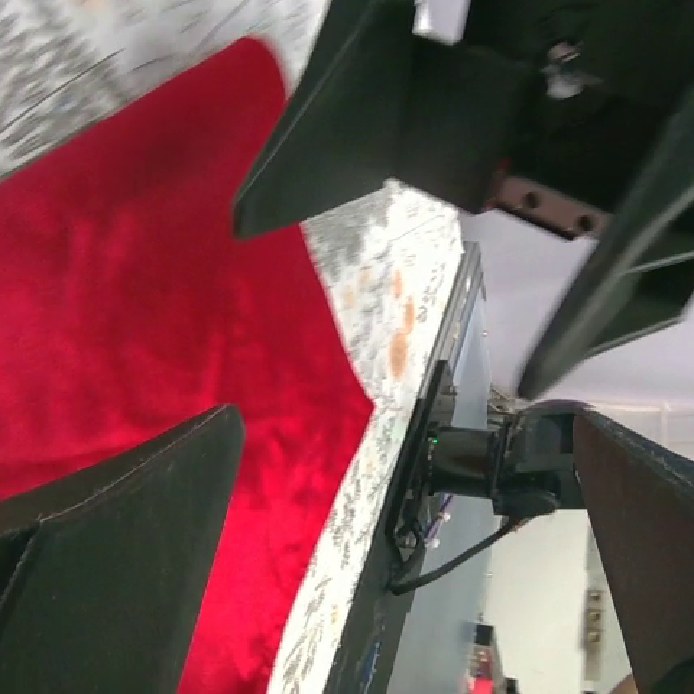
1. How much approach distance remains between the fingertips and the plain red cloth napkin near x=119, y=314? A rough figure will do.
Around 4 cm.
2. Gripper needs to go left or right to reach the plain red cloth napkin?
Left.
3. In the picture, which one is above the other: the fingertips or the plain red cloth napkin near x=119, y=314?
The plain red cloth napkin near x=119, y=314.
